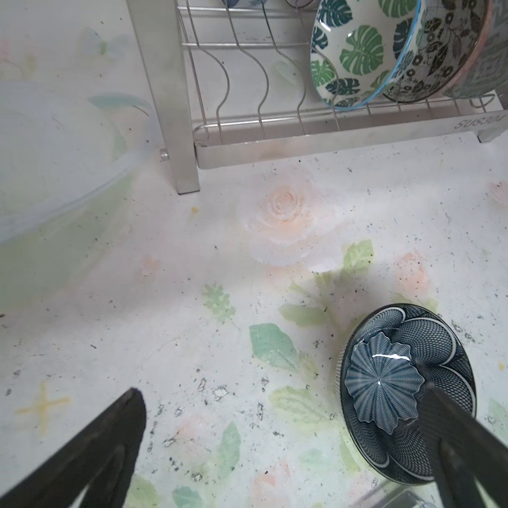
### Is the blue floral bowl near <403, 352> sitting left or right of the rack near <242, 110> in the photo?
Right

### To reach the blue floral bowl near <403, 352>, which vertical direction in the picture must the rack near <242, 110> travel?
Down

### would the gripper's fingertips end up beyond the rack near <242, 110> after going 40 cm forward? True or false?
True

